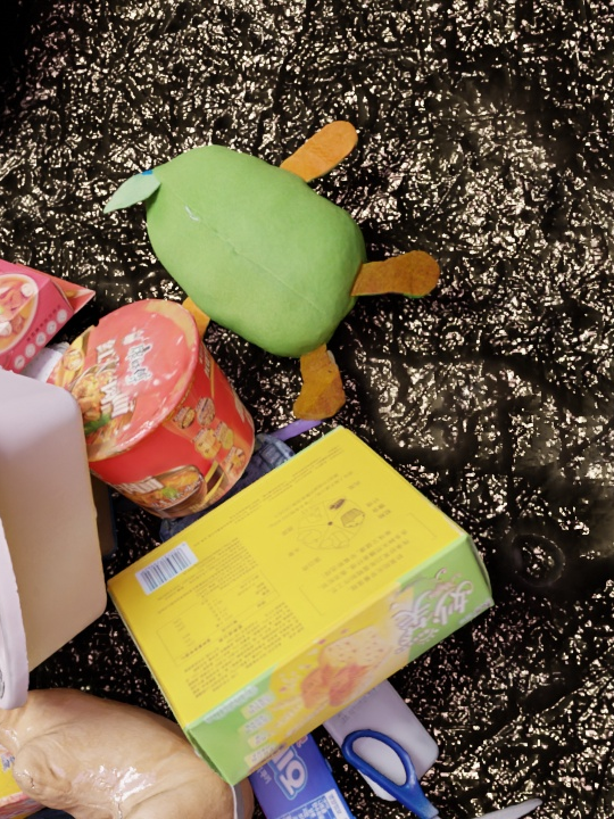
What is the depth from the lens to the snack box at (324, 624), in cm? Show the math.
Opposite edges: (170, 710), (449, 517)
True span parallel to the image plane ≈ 22.6 cm
Span in pixels = √((449 − 170)² + (710 − 517)²) = 339 px
Focal length ≈ 1040 px
Distance = focal length × true span ÷ span in pixels = 1040 × 22.6 ÷ 339 = 69.3 cm
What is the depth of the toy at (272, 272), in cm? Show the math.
Opposite edges: (145, 170), (331, 416)
True span parallel to the image plane ≈ 23.3 cm
Span in pixels = √((331 − 145)² + (416 − 170)²) = 308 px
Distance = focal length × true span ÷ span in pixels = 1040 × 23.3 ÷ 308 = 78.7 cm
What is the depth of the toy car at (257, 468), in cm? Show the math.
Opposite edges: (159, 532), (290, 445)
True span parallel to the image plane ≈ 11.8 cm
Span in pixels = √((290 − 159)² + (532 − 445)²) = 157 px
Distance = focal length × true span ÷ span in pixels = 1040 × 11.8 ÷ 157 = 78.2 cm
